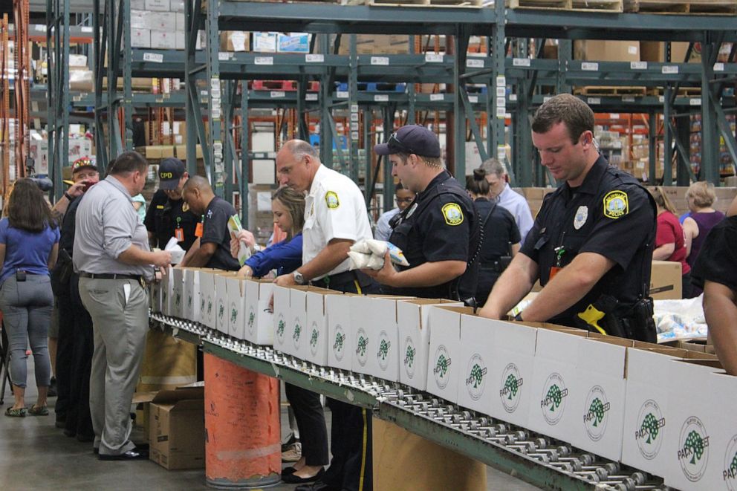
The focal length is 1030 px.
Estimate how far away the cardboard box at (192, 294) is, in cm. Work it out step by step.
Edges: (191, 269), (192, 321)
True span ~ 32.6 cm
Span in the image = sqrt((192 - 191)**2 + (321 - 269)**2) = 52 px
Distance = focal length * true span / span in the image = 1030 * 32.6 / 52 = 645.7 cm
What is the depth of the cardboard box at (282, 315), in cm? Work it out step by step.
Edges: (281, 286), (282, 351)
True span ~ 31.3 cm
Span in the image = sqrt((282 - 281)**2 + (351 - 286)**2) = 65 px
Distance = focal length * true span / span in the image = 1030 * 31.3 / 65 = 496.0 cm
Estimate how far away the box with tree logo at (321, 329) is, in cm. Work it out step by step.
Edges: (323, 289), (312, 363)
True span ~ 32.5 cm
Span in the image = sqrt((323 - 312)**2 + (363 - 289)**2) = 75 px
Distance = focal length * true span / span in the image = 1030 * 32.5 / 75 = 446.3 cm
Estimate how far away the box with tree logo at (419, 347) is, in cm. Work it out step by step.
Edges: (441, 299), (404, 384)
True span ~ 33.6 cm
Span in the image = sqrt((441 - 404)**2 + (384 - 299)**2) = 93 px
Distance = focal length * true span / span in the image = 1030 * 33.6 / 93 = 372.1 cm
